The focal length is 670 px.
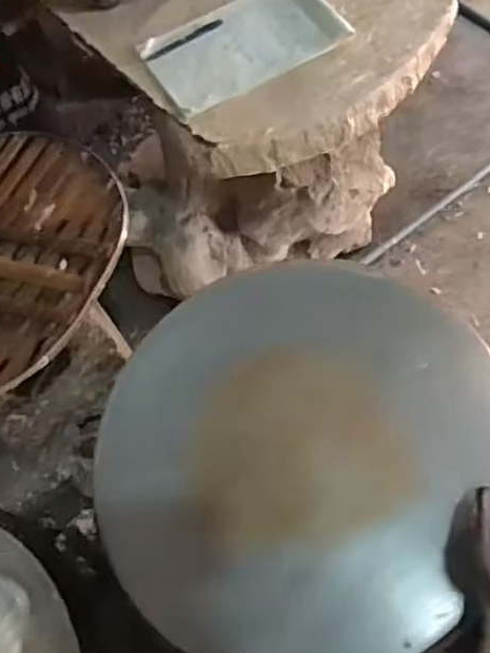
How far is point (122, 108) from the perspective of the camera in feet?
6.795

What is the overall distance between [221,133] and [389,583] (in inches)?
25.26

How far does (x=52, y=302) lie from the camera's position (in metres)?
0.761

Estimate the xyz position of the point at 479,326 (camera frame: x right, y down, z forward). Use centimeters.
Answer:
(55.8, -0.1, 153.5)

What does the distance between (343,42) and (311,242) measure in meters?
0.656

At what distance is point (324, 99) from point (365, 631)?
0.712 meters

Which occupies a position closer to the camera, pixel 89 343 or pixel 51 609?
pixel 51 609

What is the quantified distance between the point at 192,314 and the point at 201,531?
8.38 inches

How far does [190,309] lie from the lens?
703 mm

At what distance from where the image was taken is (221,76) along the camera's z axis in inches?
39.74

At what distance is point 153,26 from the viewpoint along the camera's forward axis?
1113 mm

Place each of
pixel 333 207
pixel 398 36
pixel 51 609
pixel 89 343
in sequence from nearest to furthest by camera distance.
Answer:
pixel 51 609 → pixel 89 343 → pixel 398 36 → pixel 333 207

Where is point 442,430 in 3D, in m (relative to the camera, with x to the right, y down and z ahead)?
(0.188, 0.099, 0.624)

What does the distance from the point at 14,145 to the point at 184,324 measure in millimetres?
392

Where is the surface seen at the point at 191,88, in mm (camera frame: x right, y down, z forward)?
(-79, -361, 1006)

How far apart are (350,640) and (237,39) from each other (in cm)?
87.3

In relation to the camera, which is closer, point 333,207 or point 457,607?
point 457,607

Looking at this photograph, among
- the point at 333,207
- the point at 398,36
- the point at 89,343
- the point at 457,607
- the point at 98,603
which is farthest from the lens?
the point at 333,207

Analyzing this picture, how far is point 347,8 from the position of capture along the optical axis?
3.442 feet

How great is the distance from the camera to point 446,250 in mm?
1660

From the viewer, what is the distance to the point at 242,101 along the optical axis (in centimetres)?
97.9

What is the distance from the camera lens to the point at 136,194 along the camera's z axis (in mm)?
1484

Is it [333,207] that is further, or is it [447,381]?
[333,207]
